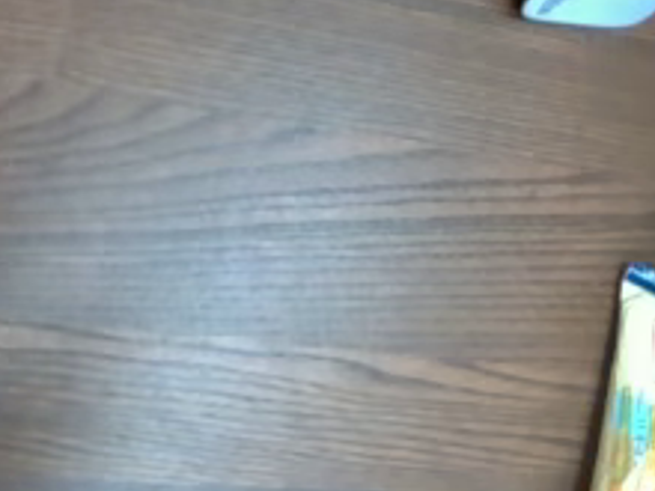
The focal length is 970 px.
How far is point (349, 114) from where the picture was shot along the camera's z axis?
0.548 m

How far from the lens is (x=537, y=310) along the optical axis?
0.570 m

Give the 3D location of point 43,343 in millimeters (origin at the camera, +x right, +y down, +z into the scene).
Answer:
(-137, 46, 490)

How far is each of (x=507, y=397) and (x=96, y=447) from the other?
0.737 feet

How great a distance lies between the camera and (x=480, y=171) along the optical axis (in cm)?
56.9

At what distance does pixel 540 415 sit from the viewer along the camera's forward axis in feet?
1.849

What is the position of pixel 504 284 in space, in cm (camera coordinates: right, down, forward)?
(10.4, 2.2, 56.5)

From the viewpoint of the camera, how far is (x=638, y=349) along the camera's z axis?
0.577 m

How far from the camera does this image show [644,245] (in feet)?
1.958

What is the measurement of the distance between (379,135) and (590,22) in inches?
6.32

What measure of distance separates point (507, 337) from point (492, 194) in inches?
3.28

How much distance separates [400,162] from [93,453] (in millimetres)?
223

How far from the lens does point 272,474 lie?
0.515m

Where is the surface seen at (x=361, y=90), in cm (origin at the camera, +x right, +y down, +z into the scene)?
(2.0, -8.9, 55.2)

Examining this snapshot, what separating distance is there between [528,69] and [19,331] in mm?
326

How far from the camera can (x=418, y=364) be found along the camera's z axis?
1.786 feet

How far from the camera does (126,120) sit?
0.512 metres

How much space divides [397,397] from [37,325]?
0.191 metres
